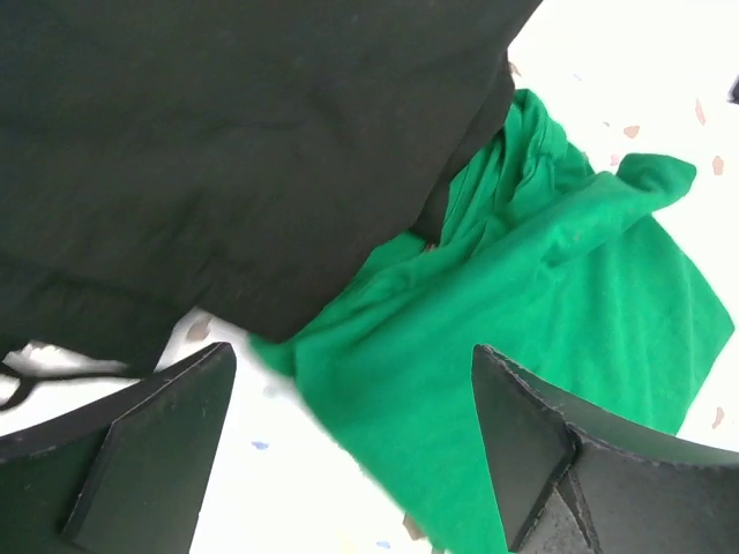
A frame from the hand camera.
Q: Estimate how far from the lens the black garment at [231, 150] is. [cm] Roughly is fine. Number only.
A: 17
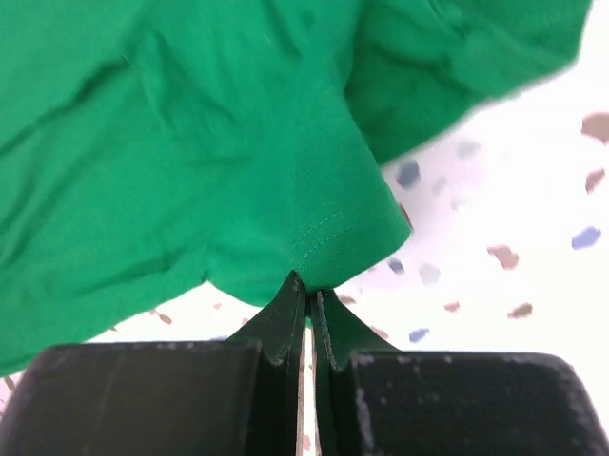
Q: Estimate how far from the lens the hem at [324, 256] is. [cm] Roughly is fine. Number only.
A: 13
